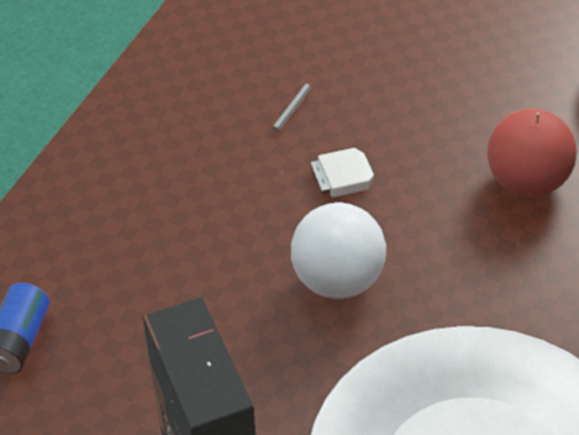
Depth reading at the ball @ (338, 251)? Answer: 963 mm
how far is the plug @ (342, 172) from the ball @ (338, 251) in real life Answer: 143 mm
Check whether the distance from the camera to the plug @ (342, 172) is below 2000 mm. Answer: Yes
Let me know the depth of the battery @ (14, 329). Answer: 962 mm
